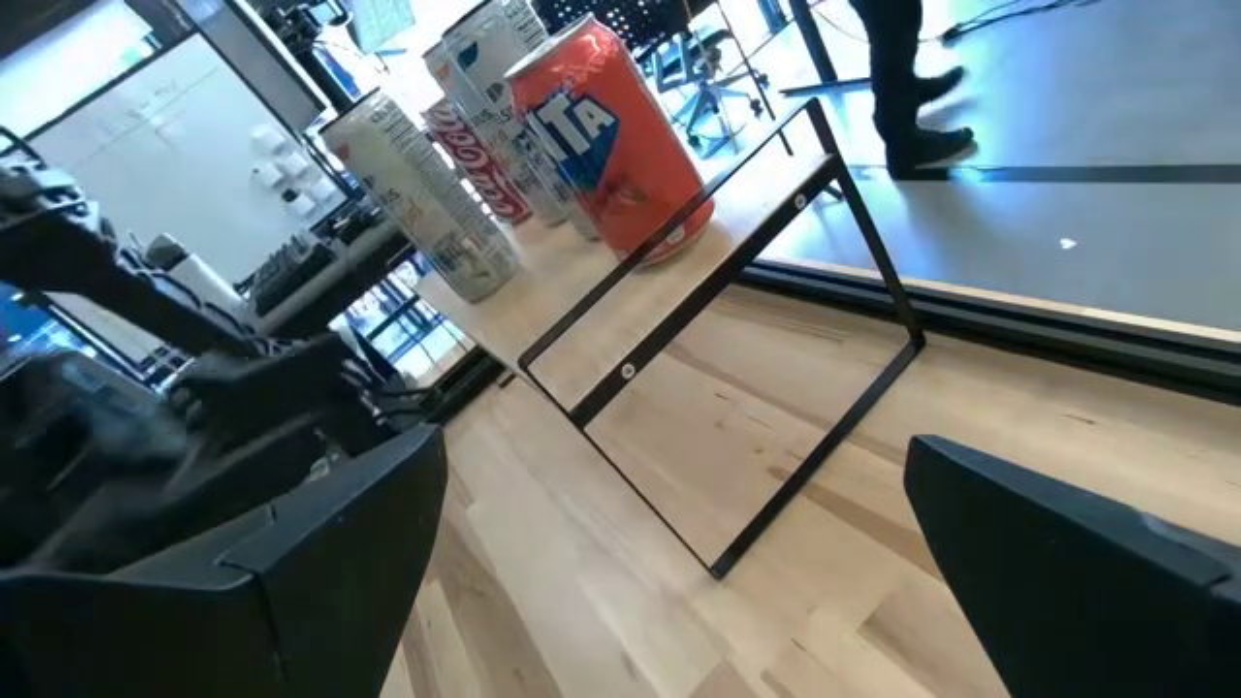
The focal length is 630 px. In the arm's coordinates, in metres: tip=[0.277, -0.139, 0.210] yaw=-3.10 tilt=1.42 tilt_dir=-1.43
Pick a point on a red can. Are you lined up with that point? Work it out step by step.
Red can: at (584, 99)
Where the gripper would land if lowered vertically: below the image
Offset right in the image ≈ -0.016 m
Offset up in the image ≈ 0.229 m
Image right, in the arm's axes = (cos(yaw), sin(yaw)) = (cos(-3.10), sin(-3.10)) = (-0.999, -0.042)
Image up, in the arm's axes = (-sin(yaw), cos(yaw)) = (0.042, -0.999)
Move = offset right × image right + offset up × image up = -0.016 × (-0.999, -0.042) + 0.229 × (0.042, -0.999) = (0.026, -0.228) m
New position = tip + move = (0.277, -0.139) + (0.026, -0.228) = (0.303, -0.367) m
Distance to move = √(0.026² + (-0.228)²) = 0.229 m
Lined up (within 0.02 m)? 0.229 ≥ 0.02, so no
